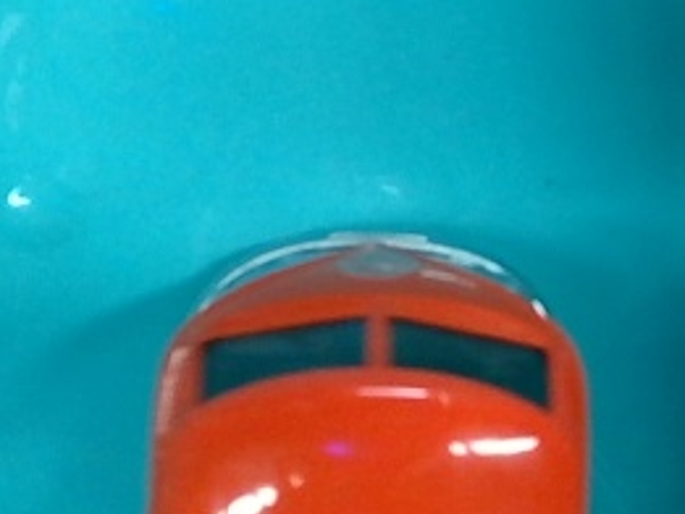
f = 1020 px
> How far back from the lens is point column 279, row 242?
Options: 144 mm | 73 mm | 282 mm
144 mm
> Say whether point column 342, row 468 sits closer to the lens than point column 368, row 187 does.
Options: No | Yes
Yes
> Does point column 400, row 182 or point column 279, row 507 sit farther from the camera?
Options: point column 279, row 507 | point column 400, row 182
point column 400, row 182
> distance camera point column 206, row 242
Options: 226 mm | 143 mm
143 mm
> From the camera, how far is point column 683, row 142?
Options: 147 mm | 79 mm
147 mm
